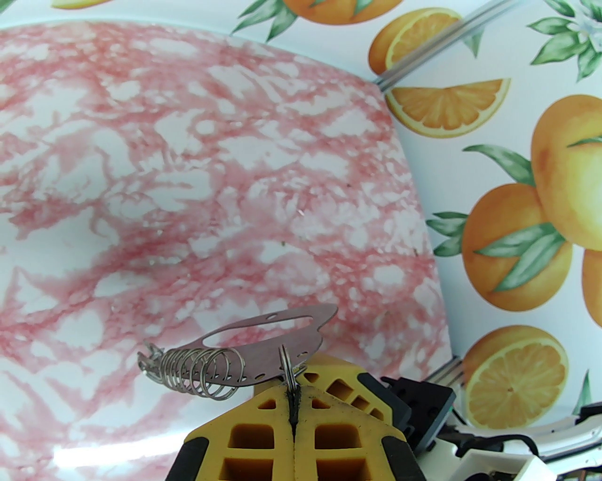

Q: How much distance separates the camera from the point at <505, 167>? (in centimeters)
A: About 53.6 centimeters.
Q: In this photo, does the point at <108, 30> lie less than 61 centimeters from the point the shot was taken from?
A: Yes.
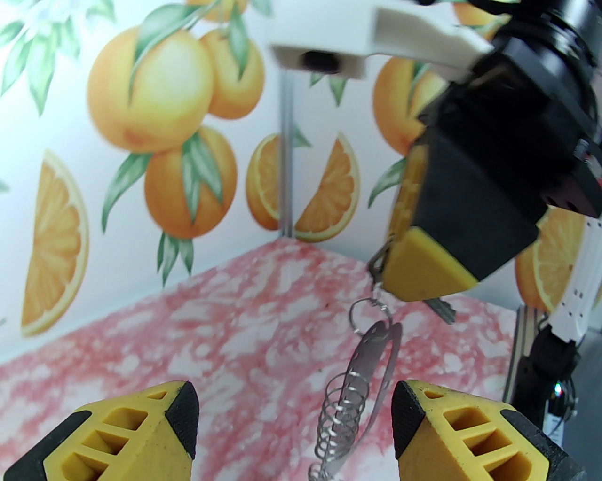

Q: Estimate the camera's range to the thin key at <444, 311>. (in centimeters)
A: About 13.4 centimeters.
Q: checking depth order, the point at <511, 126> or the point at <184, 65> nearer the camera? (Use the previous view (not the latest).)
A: The point at <184, 65>.
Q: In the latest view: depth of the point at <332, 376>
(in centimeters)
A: About 45.6 centimeters.
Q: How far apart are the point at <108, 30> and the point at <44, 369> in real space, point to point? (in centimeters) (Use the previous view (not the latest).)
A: About 49.9 centimeters.
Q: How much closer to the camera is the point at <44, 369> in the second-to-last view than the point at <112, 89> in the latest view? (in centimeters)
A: 26.0 centimeters.
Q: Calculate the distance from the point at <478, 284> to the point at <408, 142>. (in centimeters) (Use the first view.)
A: About 38.5 centimeters.
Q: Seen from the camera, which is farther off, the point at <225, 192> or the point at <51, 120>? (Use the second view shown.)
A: The point at <225, 192>.
